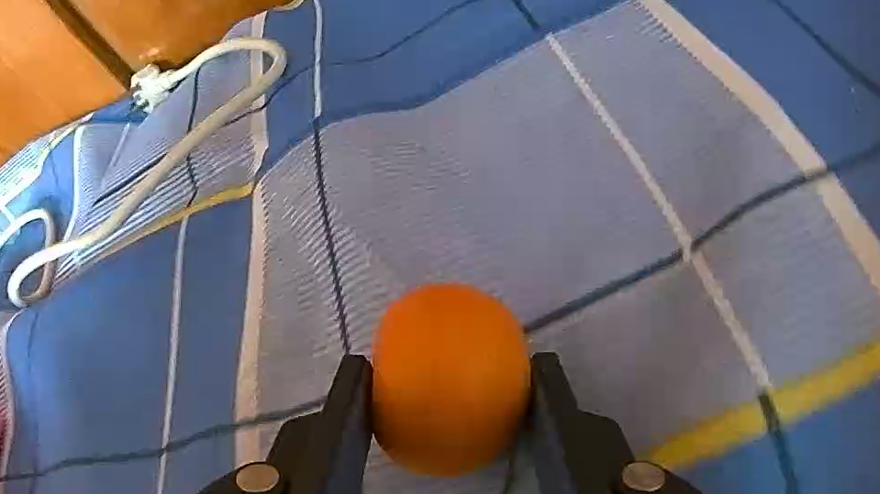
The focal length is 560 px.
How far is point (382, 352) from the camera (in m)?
0.11
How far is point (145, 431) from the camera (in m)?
0.17
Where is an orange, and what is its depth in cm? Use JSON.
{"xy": [451, 364], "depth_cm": 10.4}
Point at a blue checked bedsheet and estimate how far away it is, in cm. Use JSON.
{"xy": [804, 124], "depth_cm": 13.1}
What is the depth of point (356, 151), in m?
0.20
